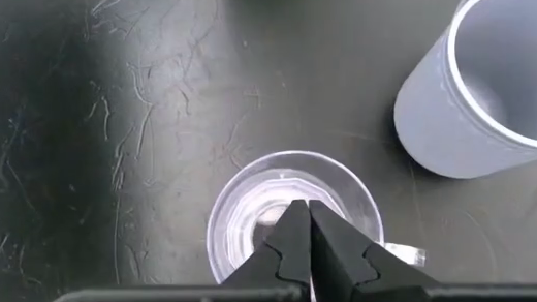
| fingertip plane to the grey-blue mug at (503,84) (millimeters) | 125 |
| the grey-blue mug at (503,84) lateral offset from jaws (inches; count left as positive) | -5 |
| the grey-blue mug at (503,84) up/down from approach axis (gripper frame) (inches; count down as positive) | -1 |
